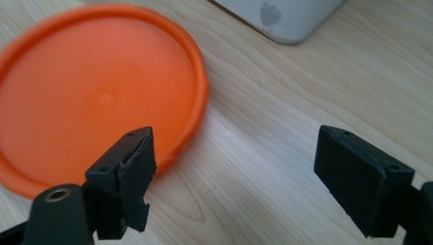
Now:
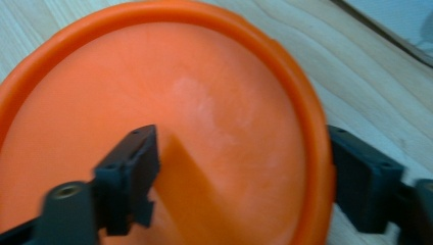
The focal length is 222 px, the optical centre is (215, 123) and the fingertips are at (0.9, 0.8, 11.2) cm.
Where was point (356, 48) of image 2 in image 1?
[235, 34]
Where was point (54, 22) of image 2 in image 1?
[30, 17]
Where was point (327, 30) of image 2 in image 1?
[218, 25]
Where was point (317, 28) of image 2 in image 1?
[212, 24]
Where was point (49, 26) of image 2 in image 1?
[25, 20]
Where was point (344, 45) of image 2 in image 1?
[228, 33]
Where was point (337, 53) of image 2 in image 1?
[224, 37]
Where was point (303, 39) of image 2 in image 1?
[204, 30]
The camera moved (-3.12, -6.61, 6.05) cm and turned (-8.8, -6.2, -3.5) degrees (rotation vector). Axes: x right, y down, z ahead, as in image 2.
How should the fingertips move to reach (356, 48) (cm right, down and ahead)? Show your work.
Same point in image 1: (235, 34)
Lens distortion: small
Without the rotation = (235, 34) rotated by (8.8, 6.2, 3.5) degrees = (269, -8)
Parallax in x = 269 - 356 = -87 px
Pixels from centre = 269 - 215 = 54 px
Depth = (focal length * move right - pixels from centre * move ahead) / parallax = (222 * (-3.12) - 54 * 6.05) / (-87) = (-692.64 - 326.7) / (-87) = -1019.34 / (-87) = 11.7 cm
Right of the camera = (x - centre x) * depth / focal length = (356 - 215) * 11.7 / 222 = 7.4 cm
Down from the camera = (y - centre y) * depth / focal length = (48 - 123) * 11.7 / 222 = -4.0 cm
From the fingertips = (right, down, depth) - fingertips = (7.4, -4.0, 11.7) - (0.9, 0.8, 11.2) = (6.5, -4.8, 0.5) cm
If I closed now, would that point be between the fingertips? no
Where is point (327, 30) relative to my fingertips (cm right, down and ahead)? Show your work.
Same point in image 1: (218, 25)
Lens distortion: small
Without the rotation = (218, 25) rotated by (8.8, 6.2, 3.5) degrees = (251, -19)
Parallax in x = 251 - 327 = -76 px
Pixels from centre = 251 - 215 = 36 px
Depth = (focal length * move right - pixels from centre * move ahead) / parallax = (222 * (-3.12) - 36 * 6.05) / (-76) = (-692.64 - 217.8) / (-76) = -910.44 / (-76) = 12.0 cm
Right of the camera = (x - centre x) * depth / focal length = (327 - 215) * 12.0 / 222 = 6.1 cm
Down from the camera = (y - centre y) * depth / focal length = (30 - 123) * 12.0 / 222 = -5.0 cm
From the fingertips = (right, down, depth) - fingertips = (6.1, -5.0, 12.0) - (0.9, 0.8, 11.2) = (5.2, -5.8, 0.8) cm
If I closed now, would that point be between the fingertips? no
